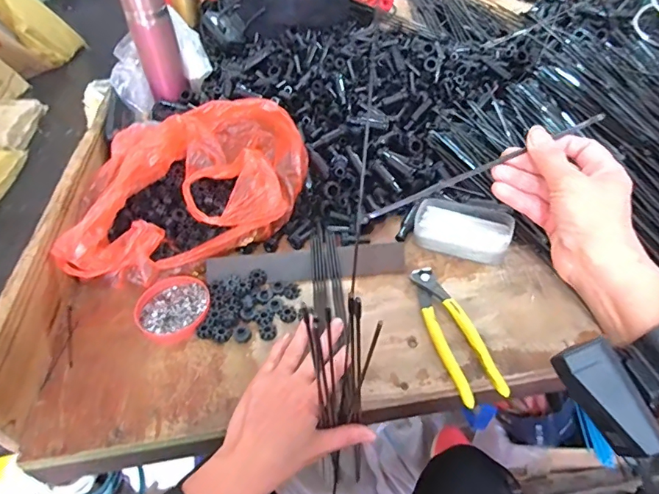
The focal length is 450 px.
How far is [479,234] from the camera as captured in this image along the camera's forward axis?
0.56 meters

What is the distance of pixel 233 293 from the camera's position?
0.53m

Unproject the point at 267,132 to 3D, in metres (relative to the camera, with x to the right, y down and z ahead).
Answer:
(-0.088, -0.164, 0.640)

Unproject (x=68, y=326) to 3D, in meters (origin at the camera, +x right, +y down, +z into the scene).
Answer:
(-0.305, 0.092, 0.544)

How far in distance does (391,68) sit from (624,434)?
669 millimetres

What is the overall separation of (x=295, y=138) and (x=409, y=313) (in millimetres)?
280

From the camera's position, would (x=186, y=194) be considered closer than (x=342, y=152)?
Yes

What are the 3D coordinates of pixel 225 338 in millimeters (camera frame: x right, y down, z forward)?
(-114, 100, 501)

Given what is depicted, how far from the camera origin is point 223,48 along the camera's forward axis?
0.85 m

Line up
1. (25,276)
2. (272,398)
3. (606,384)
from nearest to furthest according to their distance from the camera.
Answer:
1. (606,384)
2. (272,398)
3. (25,276)

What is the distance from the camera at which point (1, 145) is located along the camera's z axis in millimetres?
2220

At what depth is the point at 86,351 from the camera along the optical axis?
51.1 cm

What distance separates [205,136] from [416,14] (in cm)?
80.5

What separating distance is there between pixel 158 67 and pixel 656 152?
0.74 m

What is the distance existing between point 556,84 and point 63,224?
69.3 centimetres

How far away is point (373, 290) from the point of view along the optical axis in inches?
21.39

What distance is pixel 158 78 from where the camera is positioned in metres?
0.76

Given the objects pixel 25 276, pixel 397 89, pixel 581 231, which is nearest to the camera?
pixel 581 231

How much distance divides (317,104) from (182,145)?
0.817 feet

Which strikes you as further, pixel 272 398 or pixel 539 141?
pixel 272 398

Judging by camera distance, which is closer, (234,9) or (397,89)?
(397,89)

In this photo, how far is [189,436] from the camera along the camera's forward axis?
17.23 inches

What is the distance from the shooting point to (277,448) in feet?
1.32
